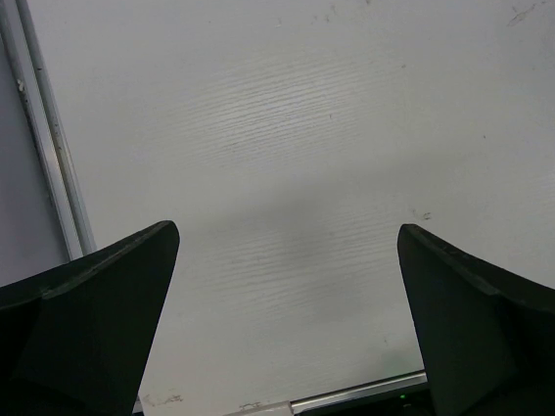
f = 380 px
How far does the metal rail at (46, 142) sit from the gripper fingertips in centimeters? Digits only.
Answer: 28.5
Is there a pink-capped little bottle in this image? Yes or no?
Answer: No.
